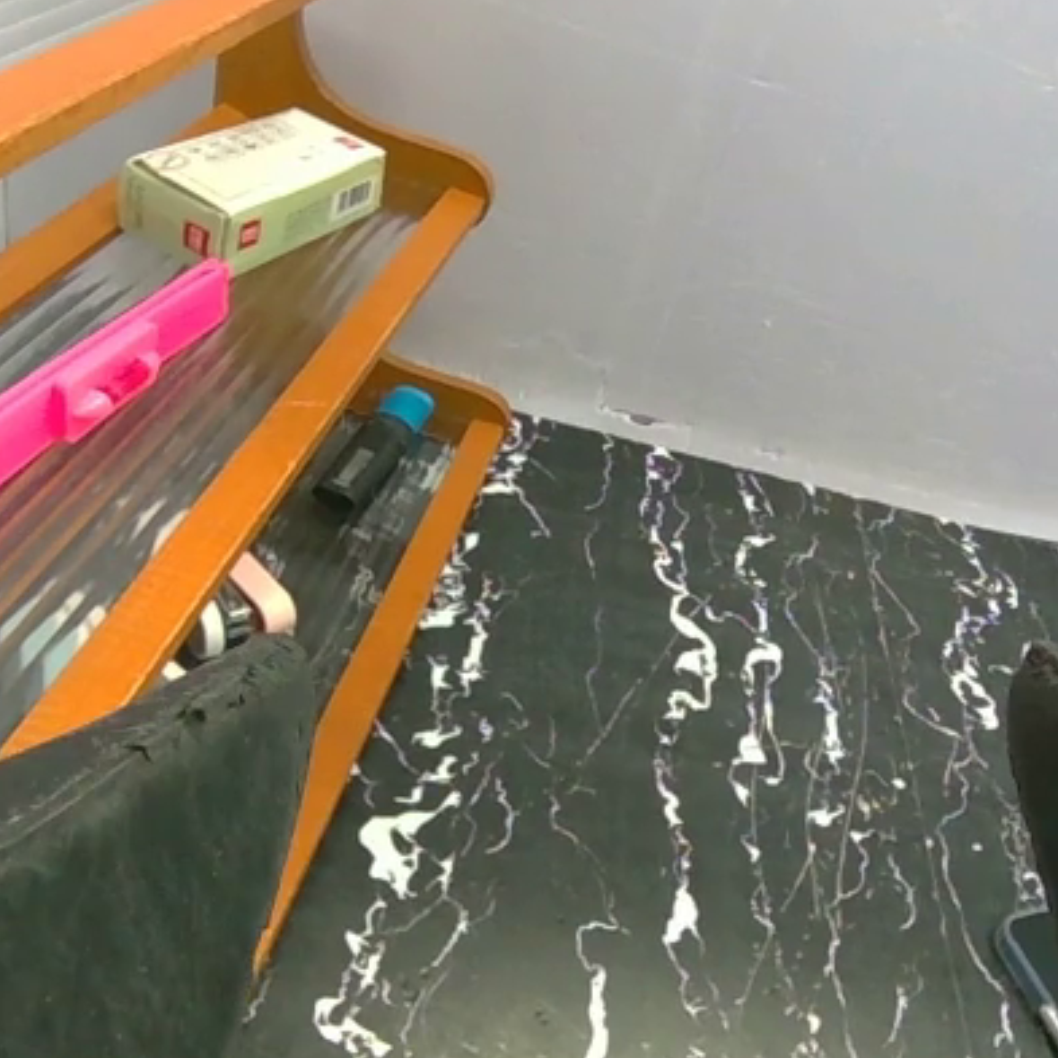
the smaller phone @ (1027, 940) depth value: 21.0 inches
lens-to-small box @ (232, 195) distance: 18.3 inches
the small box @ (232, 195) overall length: 4.6 inches
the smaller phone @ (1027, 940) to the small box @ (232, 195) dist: 18.6 inches
